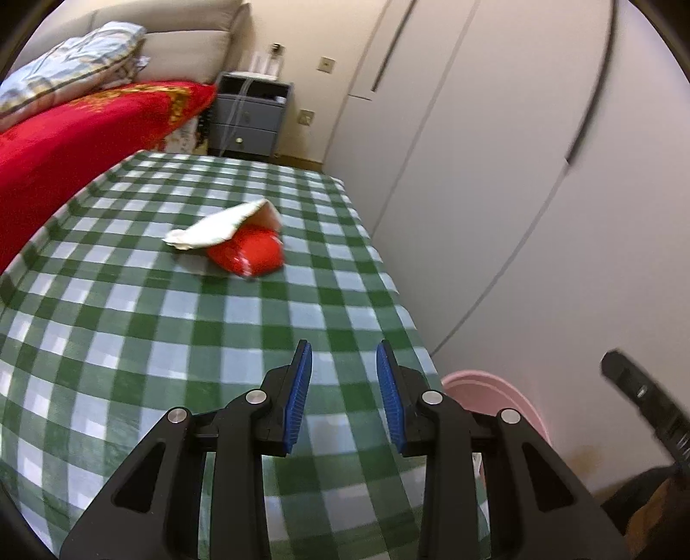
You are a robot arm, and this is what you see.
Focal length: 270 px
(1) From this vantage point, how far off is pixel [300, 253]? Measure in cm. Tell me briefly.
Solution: The depth is 32.0 centimeters.
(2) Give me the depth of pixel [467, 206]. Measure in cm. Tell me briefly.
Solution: Roughly 47.1 centimeters.
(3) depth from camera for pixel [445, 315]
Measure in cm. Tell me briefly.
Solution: Around 51.0 centimeters.
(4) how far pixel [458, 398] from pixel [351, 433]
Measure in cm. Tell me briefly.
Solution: Around 21.7 centimeters.
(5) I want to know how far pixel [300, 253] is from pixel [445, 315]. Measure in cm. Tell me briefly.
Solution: Estimated: 33.7 centimeters.
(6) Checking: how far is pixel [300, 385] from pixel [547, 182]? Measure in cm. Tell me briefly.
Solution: Close to 43.5 centimeters.
